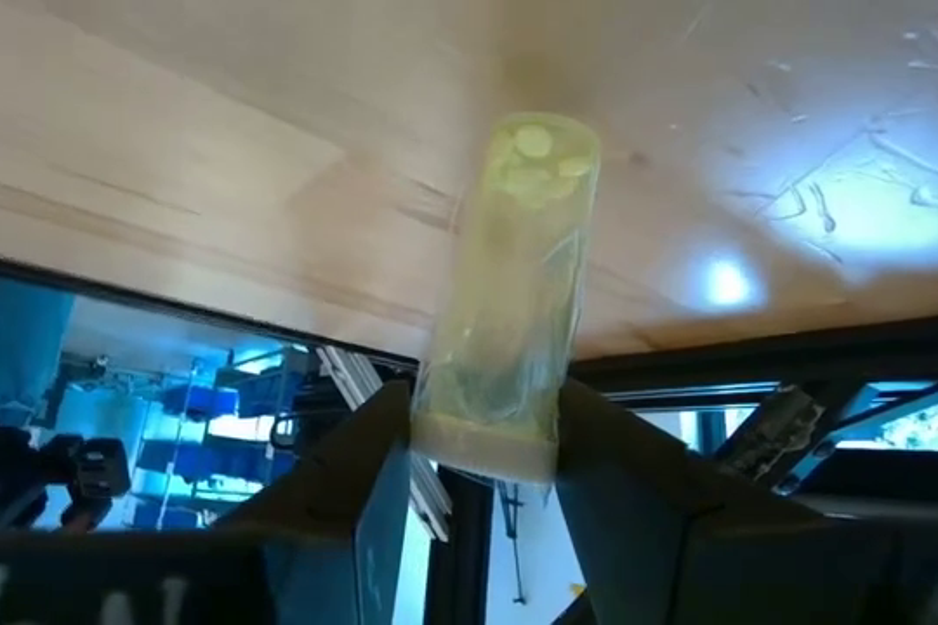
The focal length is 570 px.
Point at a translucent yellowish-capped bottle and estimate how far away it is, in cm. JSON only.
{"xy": [501, 344], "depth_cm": 10.2}
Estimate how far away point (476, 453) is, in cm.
9.4
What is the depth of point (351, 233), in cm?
18.0
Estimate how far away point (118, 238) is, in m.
0.206
